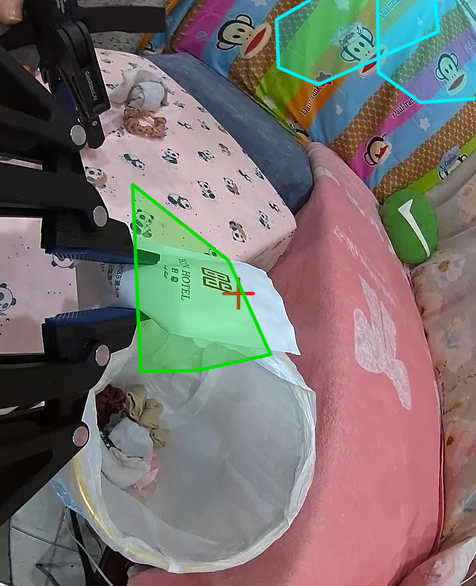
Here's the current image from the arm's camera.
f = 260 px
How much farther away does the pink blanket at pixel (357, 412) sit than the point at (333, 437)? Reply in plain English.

The depth of the pink blanket at pixel (357, 412) minus the depth of the point at (333, 437) comes out to 1.6 in.

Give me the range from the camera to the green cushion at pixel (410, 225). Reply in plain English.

The photo places the green cushion at pixel (410, 225) at a depth of 38.7 in.

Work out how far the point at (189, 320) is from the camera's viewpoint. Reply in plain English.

The point at (189, 320) has a depth from the camera of 3.8 in.

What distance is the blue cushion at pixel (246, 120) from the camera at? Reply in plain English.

The estimated depth of the blue cushion at pixel (246, 120) from the camera is 26.9 in.

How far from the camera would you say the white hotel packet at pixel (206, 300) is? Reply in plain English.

From the lens, the white hotel packet at pixel (206, 300) is about 4.1 in away.

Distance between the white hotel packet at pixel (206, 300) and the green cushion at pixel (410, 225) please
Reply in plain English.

The distance from the white hotel packet at pixel (206, 300) to the green cushion at pixel (410, 225) is 48.1 in.

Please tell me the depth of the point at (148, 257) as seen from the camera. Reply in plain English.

The photo places the point at (148, 257) at a depth of 4.0 in.

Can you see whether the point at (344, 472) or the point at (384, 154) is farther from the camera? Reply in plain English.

Depth comparison of the point at (344, 472) and the point at (384, 154): the farther is the point at (384, 154).

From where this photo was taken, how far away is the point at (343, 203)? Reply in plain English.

From the viewpoint of this photo, the point at (343, 203) is 26.5 in away.

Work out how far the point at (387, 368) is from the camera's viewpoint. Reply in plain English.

From the viewpoint of this photo, the point at (387, 368) is 16.1 in away.

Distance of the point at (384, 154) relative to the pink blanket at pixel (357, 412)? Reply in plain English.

The pink blanket at pixel (357, 412) and the point at (384, 154) sit about 42.7 in from each other.

